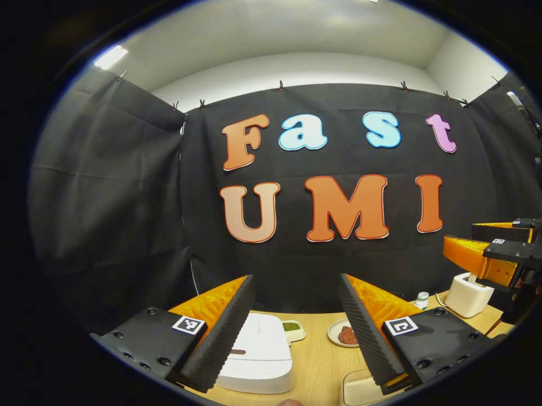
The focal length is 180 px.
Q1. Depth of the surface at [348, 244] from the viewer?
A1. ~68.8 centimetres

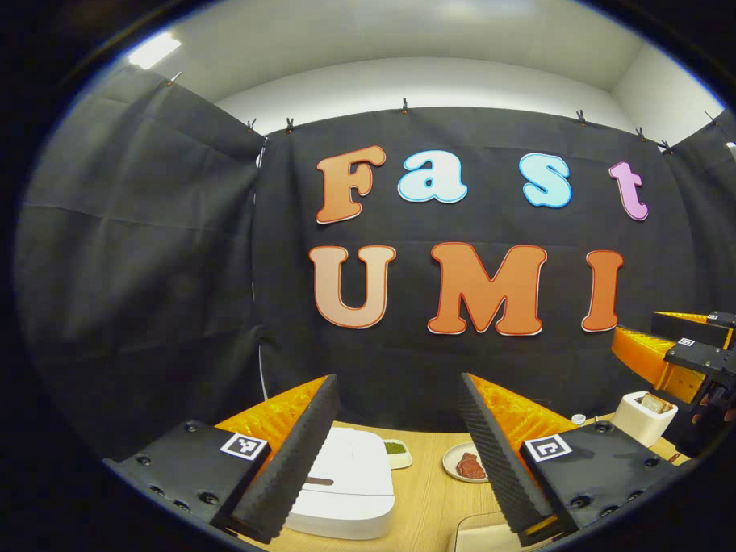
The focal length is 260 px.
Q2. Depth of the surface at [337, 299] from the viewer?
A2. ~91.7 centimetres

